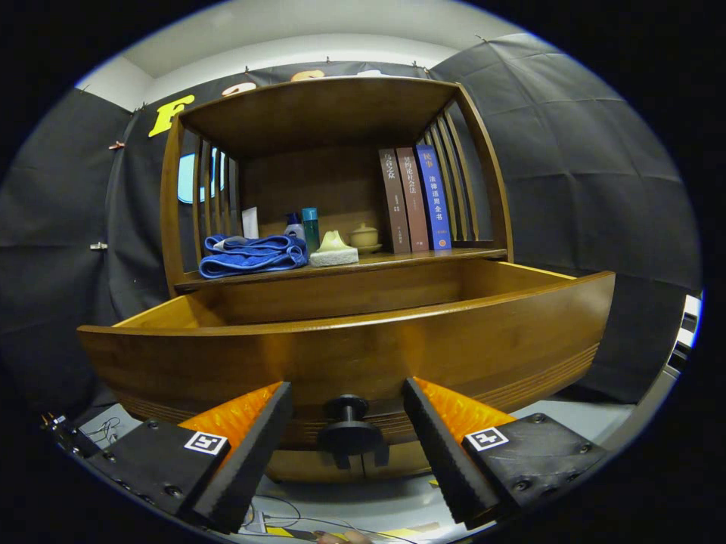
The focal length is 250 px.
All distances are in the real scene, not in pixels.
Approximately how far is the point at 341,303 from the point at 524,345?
0.344 m

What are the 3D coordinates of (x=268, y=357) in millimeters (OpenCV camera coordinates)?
(-55, 57, 128)

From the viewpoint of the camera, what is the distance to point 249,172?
0.630 m

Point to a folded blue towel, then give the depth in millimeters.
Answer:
(251, 255), 371 millimeters

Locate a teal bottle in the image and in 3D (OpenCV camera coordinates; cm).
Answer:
(310, 227), at (-12.6, -12.6, 58.4)

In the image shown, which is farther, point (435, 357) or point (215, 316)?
point (215, 316)

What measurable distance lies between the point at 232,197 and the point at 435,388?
70.2cm

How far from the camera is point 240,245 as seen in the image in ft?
1.293

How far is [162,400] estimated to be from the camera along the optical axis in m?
0.123

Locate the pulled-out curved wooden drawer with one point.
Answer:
[348,355]

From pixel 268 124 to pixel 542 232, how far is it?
0.939 meters

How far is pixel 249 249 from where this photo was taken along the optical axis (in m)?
0.384

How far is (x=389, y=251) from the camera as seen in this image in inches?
22.41

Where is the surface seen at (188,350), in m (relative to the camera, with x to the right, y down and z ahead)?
(-0.112, 0.058, 0.123)

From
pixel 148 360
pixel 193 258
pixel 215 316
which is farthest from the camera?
pixel 193 258

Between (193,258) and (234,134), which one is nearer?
(234,134)

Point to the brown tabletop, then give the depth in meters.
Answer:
(431, 257), 0.338 meters

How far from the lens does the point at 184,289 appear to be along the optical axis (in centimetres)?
31.3

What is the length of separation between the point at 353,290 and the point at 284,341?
0.323 m

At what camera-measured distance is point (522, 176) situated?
2.443 feet

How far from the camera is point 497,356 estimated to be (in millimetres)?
144
